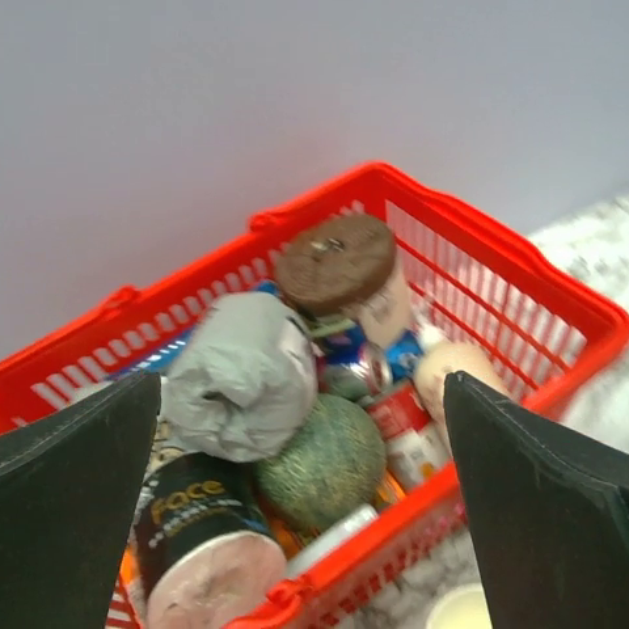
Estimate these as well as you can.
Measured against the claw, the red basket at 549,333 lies right.
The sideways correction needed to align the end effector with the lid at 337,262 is 0.8 in to the right.
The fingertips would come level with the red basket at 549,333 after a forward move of 7.0 in.
